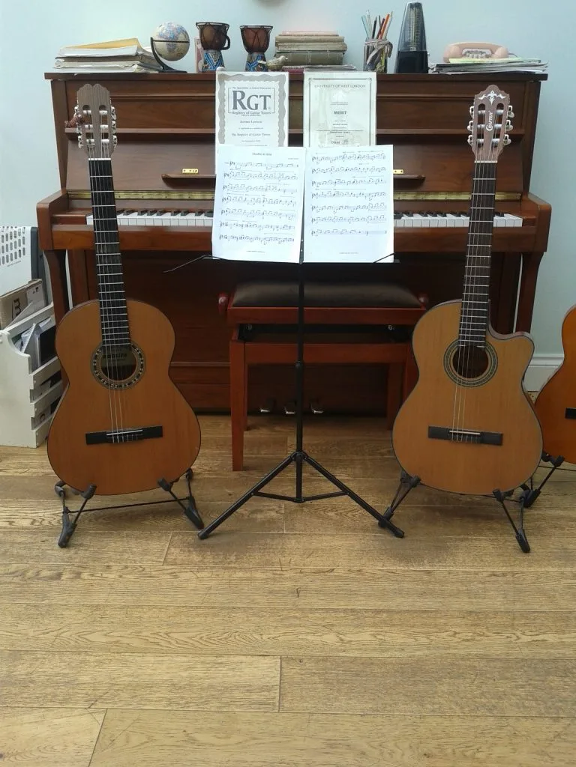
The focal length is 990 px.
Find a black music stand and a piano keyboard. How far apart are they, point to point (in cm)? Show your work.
Black music stand: at (298, 451), depth ≈ 246.3 cm
Piano keyboard: at (205, 219), depth ≈ 267.5 cm
Offset in the image plane ≈ 66.2 cm
Depth offset = 267.5 − 246.3 = 21.2 cm
Total distance = √(offset in the image plane² + depth offset²) = √(66.2² + 21.2²) = 69.5 cm
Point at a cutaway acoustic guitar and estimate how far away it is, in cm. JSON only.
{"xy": [472, 358], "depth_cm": 246.5}
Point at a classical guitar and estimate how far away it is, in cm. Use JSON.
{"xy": [115, 355], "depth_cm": 242.9}
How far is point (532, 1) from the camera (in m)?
2.997
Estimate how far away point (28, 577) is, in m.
2.284
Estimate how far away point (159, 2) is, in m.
3.018
